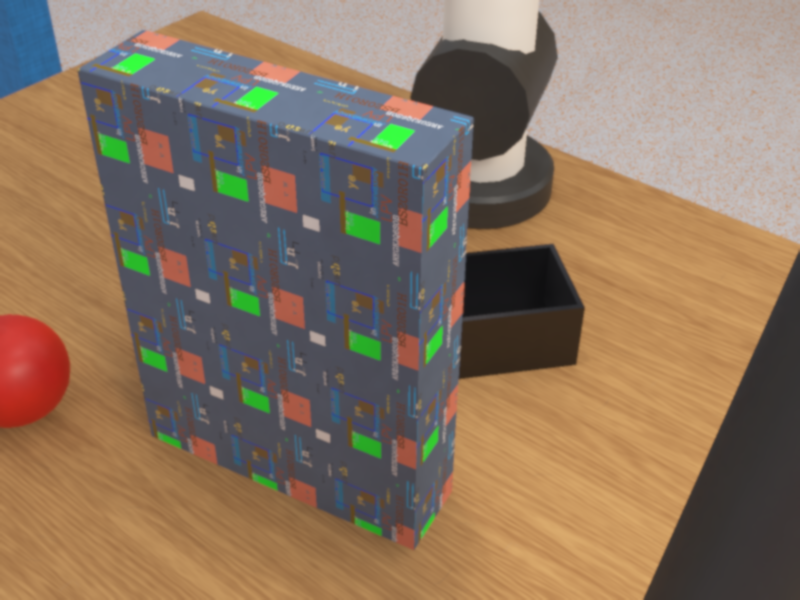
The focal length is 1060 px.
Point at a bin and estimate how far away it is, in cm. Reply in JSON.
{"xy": [518, 331], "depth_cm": 79.4}
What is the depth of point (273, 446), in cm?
69.9
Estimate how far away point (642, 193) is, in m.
1.015
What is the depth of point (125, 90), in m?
0.573
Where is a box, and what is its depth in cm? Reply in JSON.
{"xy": [289, 272], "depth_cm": 59.3}
